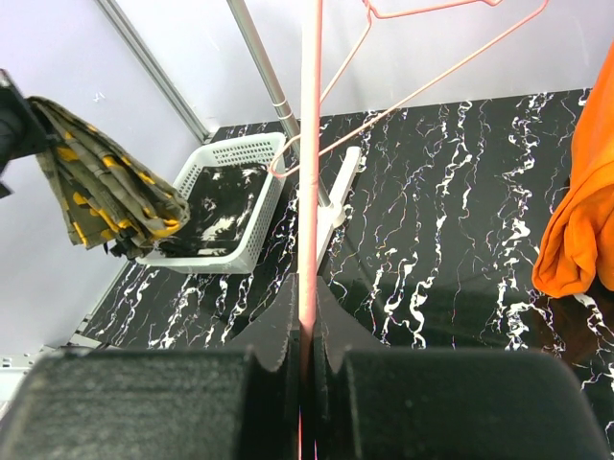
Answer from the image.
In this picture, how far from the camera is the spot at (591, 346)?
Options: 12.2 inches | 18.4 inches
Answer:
18.4 inches
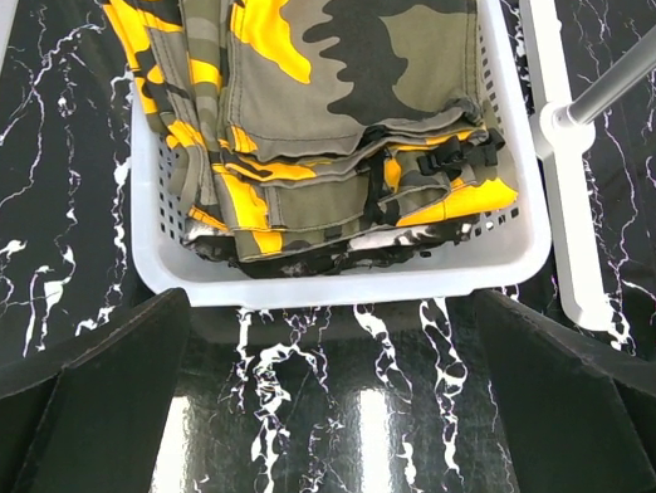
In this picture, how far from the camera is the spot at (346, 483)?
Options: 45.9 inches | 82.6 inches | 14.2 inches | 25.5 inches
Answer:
14.2 inches
